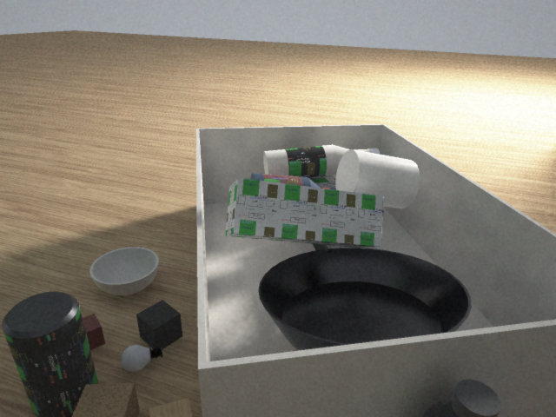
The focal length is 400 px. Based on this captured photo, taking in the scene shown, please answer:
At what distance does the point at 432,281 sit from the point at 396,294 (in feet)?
0.162

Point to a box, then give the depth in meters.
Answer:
(303, 215), 0.499 meters

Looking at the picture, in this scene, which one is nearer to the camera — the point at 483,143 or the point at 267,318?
the point at 267,318

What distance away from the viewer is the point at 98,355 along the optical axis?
497mm

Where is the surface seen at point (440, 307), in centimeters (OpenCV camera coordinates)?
(19.5, 11.9, 48.5)

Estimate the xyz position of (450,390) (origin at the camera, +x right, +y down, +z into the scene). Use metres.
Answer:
(0.145, 0.153, 0.337)

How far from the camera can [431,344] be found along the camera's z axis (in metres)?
0.306

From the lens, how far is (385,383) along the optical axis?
0.317 m

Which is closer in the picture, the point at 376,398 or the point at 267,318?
the point at 376,398

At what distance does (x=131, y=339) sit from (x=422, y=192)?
0.531 metres

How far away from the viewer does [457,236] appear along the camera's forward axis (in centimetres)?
62.8

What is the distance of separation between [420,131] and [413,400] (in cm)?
126.4

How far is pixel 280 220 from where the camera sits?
0.490 m

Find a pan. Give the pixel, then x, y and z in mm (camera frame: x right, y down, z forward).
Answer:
(360, 297), at (109, 117, 530)

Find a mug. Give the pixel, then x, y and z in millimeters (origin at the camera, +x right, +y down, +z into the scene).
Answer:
[379, 177], at (142, -43, 564)

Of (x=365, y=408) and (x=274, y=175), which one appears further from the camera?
(x=274, y=175)

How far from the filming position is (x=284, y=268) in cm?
54.6

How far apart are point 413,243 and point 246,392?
0.538 m

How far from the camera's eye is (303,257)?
570 millimetres

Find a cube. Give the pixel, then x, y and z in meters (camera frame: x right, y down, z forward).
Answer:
(160,325), at (-0.144, 0.143, 0.492)

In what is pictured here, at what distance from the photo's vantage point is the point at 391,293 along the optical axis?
538 mm
